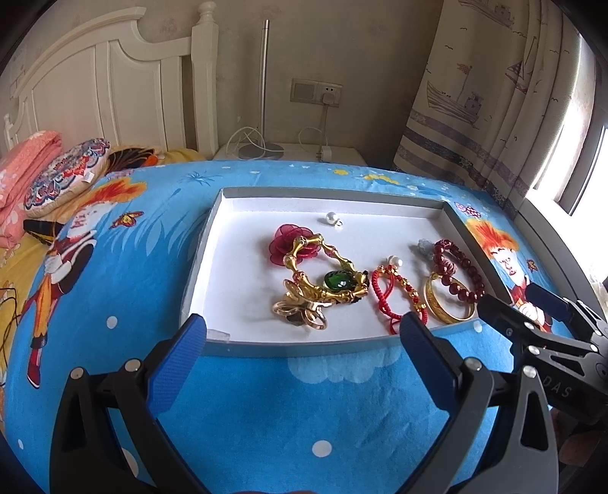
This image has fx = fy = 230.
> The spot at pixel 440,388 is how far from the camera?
2.4 inches.
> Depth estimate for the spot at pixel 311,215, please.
10.5 inches.
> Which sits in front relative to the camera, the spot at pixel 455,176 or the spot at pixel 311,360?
The spot at pixel 311,360.
